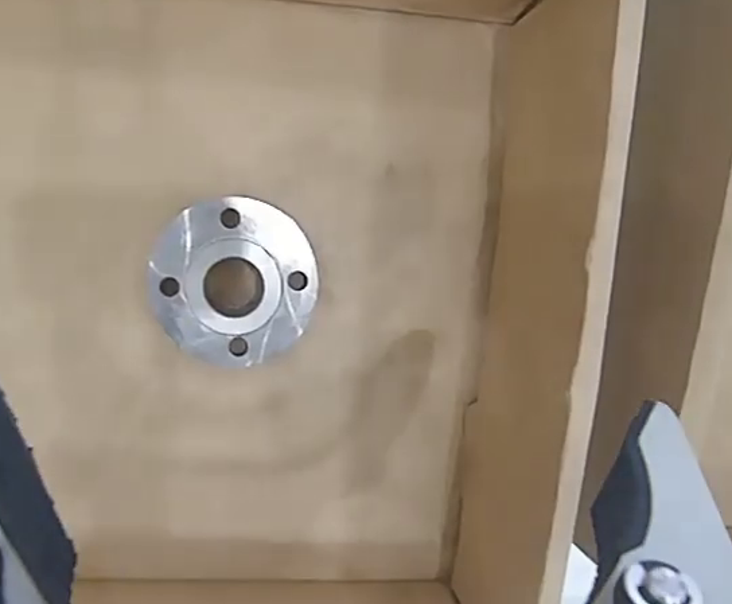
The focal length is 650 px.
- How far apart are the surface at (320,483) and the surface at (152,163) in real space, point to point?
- 124 mm
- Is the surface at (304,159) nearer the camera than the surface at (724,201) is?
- nope
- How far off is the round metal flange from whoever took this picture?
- 209 mm
